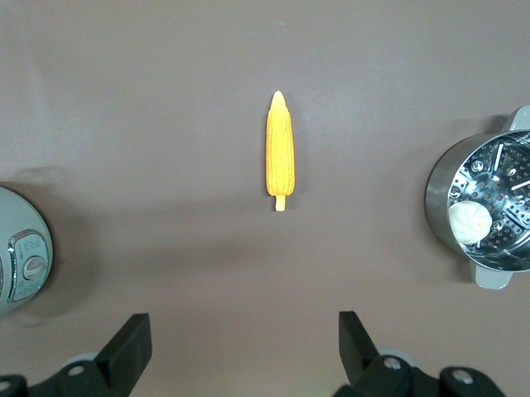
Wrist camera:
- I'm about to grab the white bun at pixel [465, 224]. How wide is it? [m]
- Just about 0.072 metres.
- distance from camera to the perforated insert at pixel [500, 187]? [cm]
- I'd estimate 58.9 centimetres.
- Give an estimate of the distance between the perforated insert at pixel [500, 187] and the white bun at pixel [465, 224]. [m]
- Roughly 0.115 metres in a straight line.
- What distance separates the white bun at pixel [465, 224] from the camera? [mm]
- Maybe 554 millimetres.
